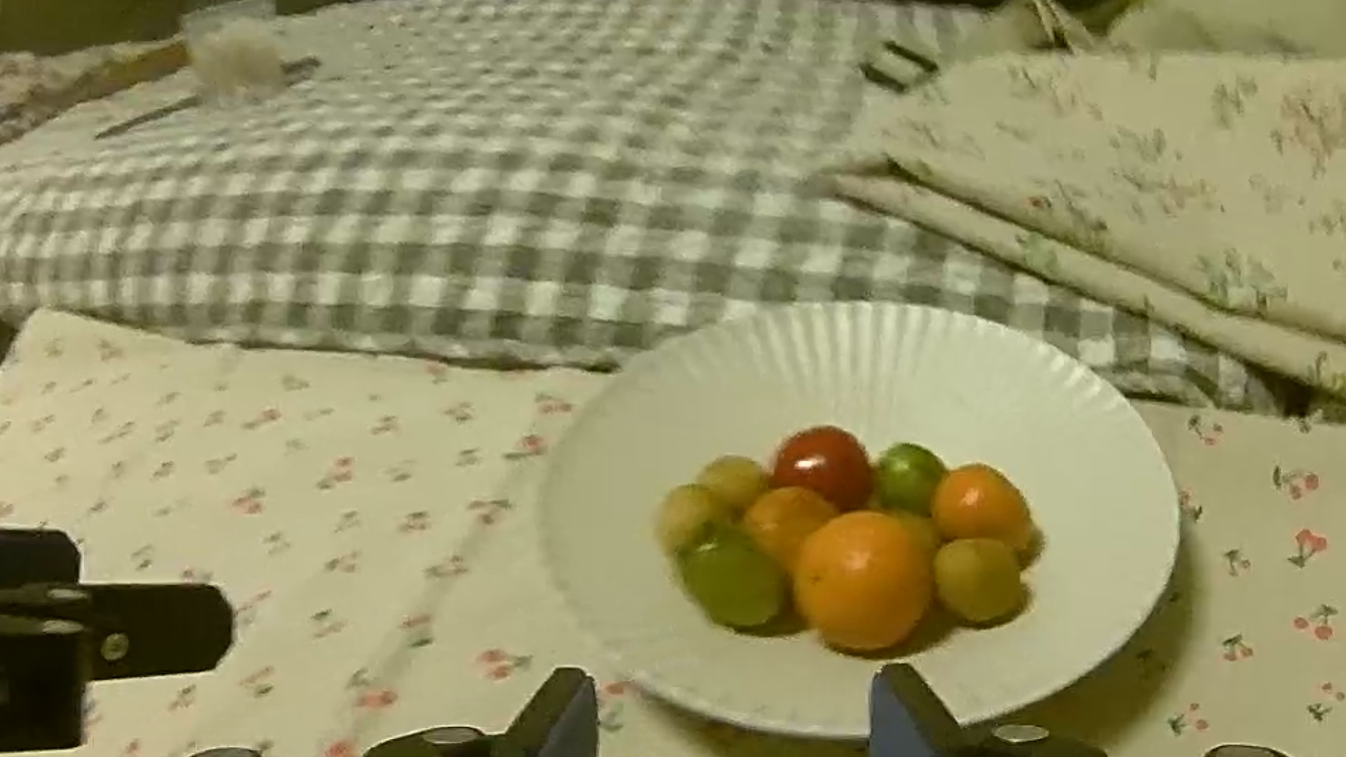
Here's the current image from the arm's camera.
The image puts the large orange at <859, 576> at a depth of 29.0 cm.
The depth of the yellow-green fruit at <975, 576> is 29.8 cm.
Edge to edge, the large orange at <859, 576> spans 4.1 cm.
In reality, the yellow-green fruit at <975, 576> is 2.6 cm wide.
